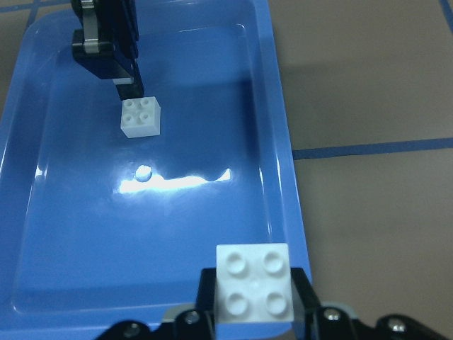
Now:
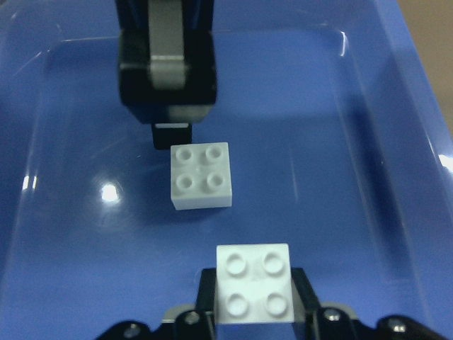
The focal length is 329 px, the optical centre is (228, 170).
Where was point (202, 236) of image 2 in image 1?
[142, 151]
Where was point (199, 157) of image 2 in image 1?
[138, 105]
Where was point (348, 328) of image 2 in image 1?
on the gripper
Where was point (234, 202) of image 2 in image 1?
[162, 132]
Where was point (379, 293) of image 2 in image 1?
[239, 178]
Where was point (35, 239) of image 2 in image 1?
[50, 157]
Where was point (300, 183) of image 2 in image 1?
[202, 121]
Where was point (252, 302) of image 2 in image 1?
moved
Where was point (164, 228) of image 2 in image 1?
[121, 148]
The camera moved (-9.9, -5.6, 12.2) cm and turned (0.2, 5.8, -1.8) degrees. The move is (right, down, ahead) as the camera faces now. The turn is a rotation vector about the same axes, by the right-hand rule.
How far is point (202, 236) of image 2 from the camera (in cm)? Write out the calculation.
In image 1: (142, 151)
Lens distortion: small
Without the rotation = (142, 151) rotated by (-0.2, -5.8, 1.8) degrees = (106, 148)
Disparity in x = 106 - 202 = -96 px
Pixels from centre = 106 - 228 = -122 px
Depth = (focal length * move right - pixels from centre * move ahead) / disparity = (329 * (-9.9) - (-122) * 12.2) / (-96) = (-3257.1 - (-1488.4)) / (-96) = -1768.7 / (-96) = 18.4 cm
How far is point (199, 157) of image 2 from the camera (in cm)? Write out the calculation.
In image 1: (138, 105)
Lens distortion: small
Without the rotation = (138, 105) rotated by (-0.2, -5.8, 1.8) degrees = (103, 101)
Disparity in x = 103 - 199 = -96 px
Pixels from centre = 103 - 228 = -125 px
Depth = (focal length * move right - pixels from centre * move ahead) / disparity = (329 * (-9.9) - (-125) * 12.2) / (-96) = (-3257.1 - (-1525)) / (-96) = -1732.1 / (-96) = 18.0 cm
